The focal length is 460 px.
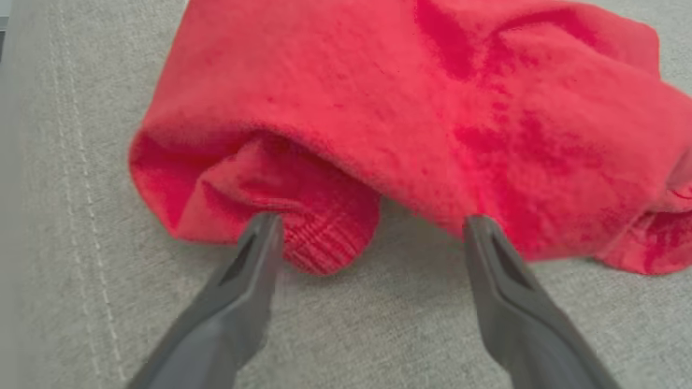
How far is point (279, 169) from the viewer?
11.8cm

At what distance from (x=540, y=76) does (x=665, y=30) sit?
10.99 inches

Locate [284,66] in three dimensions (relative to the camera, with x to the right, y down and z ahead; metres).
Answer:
(-0.015, -0.032, 0.115)

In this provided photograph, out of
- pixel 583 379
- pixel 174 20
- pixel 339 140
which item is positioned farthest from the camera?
pixel 174 20

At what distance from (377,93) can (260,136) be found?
3.2 cm

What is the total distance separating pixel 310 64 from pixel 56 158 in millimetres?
136

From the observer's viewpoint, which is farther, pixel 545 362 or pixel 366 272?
pixel 366 272

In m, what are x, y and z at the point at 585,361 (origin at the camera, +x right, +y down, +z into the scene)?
(0.037, 0.026, 0.070)

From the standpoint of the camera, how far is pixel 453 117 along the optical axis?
0.437ft

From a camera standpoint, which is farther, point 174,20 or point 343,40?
point 174,20

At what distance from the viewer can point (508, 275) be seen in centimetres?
9.0

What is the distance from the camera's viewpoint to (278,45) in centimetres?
11.8

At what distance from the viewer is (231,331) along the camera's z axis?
0.269ft

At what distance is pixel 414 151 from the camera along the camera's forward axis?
0.382 ft

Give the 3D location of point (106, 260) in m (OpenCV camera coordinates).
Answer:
(-0.084, 0.023, 0.163)

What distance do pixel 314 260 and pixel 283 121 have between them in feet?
0.138

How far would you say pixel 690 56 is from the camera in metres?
0.315

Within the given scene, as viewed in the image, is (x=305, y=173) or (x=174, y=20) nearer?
(x=305, y=173)

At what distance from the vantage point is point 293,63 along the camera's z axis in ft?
0.379

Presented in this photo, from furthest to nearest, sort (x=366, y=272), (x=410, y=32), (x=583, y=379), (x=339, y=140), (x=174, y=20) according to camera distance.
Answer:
(x=174, y=20)
(x=366, y=272)
(x=410, y=32)
(x=339, y=140)
(x=583, y=379)

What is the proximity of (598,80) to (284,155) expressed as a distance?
9.8 cm

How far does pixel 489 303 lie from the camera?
0.087 metres

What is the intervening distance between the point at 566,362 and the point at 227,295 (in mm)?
58
